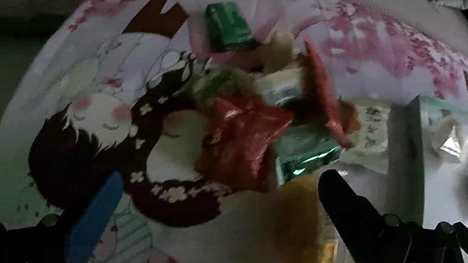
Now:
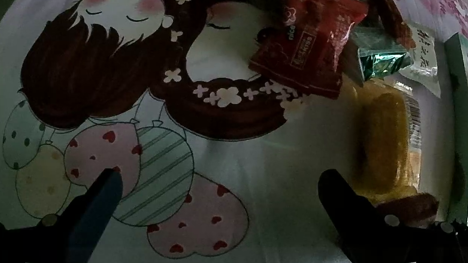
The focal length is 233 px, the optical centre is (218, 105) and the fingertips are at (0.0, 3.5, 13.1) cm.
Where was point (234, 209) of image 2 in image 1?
out of view
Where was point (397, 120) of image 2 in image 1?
[311, 216]
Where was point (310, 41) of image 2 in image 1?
[231, 156]
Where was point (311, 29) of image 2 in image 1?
[231, 148]
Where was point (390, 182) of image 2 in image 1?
out of view
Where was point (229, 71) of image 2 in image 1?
[178, 173]
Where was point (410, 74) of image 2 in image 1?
[351, 157]
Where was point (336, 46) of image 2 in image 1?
[253, 160]
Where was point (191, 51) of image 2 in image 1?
[151, 157]
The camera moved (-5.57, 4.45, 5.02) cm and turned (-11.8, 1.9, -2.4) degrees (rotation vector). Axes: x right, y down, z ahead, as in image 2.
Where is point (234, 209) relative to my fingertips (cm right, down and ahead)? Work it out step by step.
Match in image 1: out of view, so can't triangulate
Depth by eye ≈ 14.1 cm
Right of the camera ≈ 1.0 cm
Down from the camera ≈ 6.8 cm
From the fingertips = (right, down, depth) − fingertips = (1.0, 6.8, 14.1) − (0.0, 3.5, 13.1) = (1.0, 3.3, 1.0) cm
Between the fingers? no
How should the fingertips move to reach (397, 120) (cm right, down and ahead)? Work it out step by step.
Match in image 1: (311, 216)
Lens distortion: too large to triangulate
Depth by eye ≈ 11.8 cm
Right of the camera ≈ 11.7 cm
Down from the camera ≈ 1.0 cm
From the fingertips = (right, down, depth) − fingertips = (11.7, 1.0, 11.8) − (0.0, 3.5, 13.1) = (11.7, -2.5, -1.3) cm
Between the fingers? no
